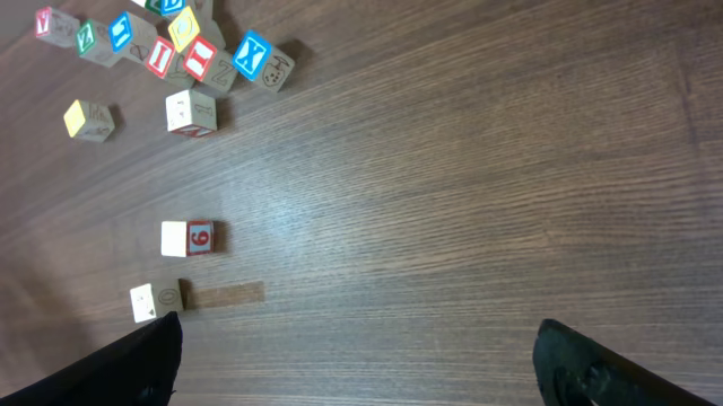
(1) If you spun the picture half a turn, which of the letter block located at (186, 236) or the cream wooden letter cube located at (156, 300) would sit higher in the frame?
Solution: The cream wooden letter cube.
(2) Would a gripper nudging the cream wooden letter cube located at (156, 300) straight to the image's vertical midline push it right or left?
Solution: Right.
(3) Moving sideways, through which edge could the airplane cube located at (88, 118) leave the frame after the shorter trip: right or left?
Solution: Left.
(4) If the photo is rotated 90 degrees clockwise, which ends up farther right: the airplane cube located at (88, 118) or the letter block located at (186, 236)?
Solution: The airplane cube.
